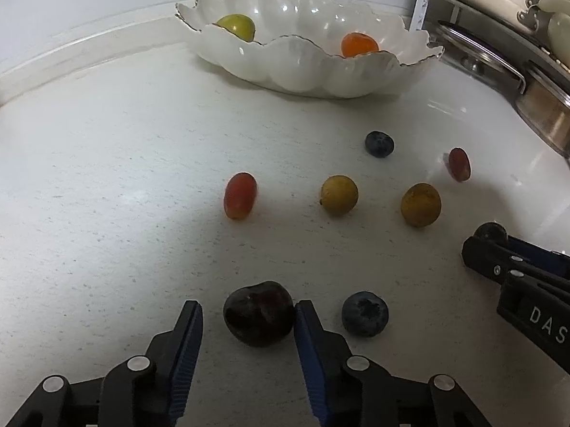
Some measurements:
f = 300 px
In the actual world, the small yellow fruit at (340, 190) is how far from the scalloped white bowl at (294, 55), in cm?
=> 10.3 centimetres
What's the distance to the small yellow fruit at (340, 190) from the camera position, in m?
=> 0.156 metres
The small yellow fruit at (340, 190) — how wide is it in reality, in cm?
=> 2.2 centimetres
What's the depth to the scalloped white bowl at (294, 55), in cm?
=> 17.7 centimetres
